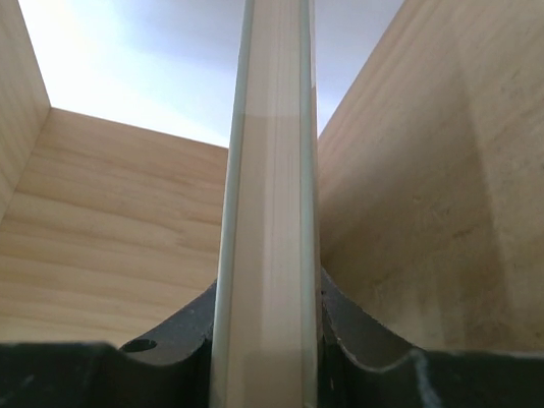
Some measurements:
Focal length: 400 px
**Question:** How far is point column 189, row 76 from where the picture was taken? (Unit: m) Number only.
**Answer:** 0.387

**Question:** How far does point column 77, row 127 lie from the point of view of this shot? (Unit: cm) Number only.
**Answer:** 31.1

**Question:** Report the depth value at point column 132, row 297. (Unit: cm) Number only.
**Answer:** 26.3

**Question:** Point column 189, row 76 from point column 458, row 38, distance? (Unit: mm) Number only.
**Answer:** 288

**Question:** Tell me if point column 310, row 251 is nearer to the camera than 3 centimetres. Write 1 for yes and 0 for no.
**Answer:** 0

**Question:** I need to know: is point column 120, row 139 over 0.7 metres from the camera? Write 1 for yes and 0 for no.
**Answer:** 0

